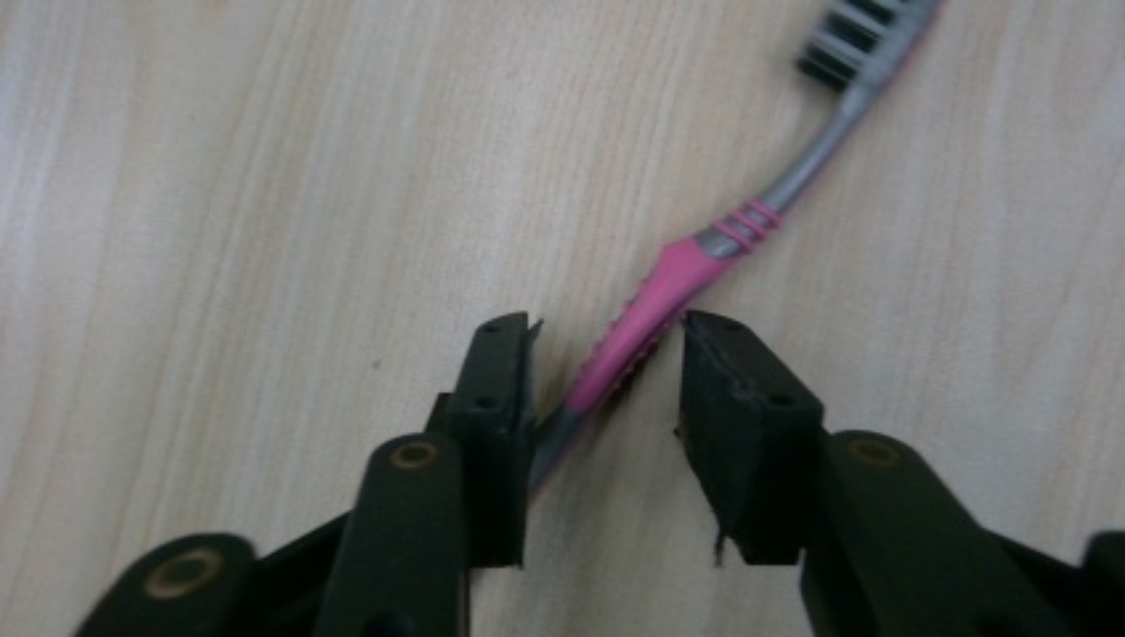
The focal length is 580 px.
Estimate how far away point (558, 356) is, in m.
0.116
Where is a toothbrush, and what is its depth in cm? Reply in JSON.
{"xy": [868, 33], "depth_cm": 10.9}
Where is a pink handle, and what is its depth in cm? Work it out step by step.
Pixel: (685, 272)
Edges: (574, 385), (702, 251)
Apparent size = sqrt((702 - 574)^2 + (385 - 251)^2) = 185 px
Real size: about 3.2 cm
Distance from the camera = focal length * real size / apparent size = 580 * 3.2 / 185 = 10.0 cm
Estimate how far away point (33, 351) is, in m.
0.127
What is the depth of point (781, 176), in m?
0.113
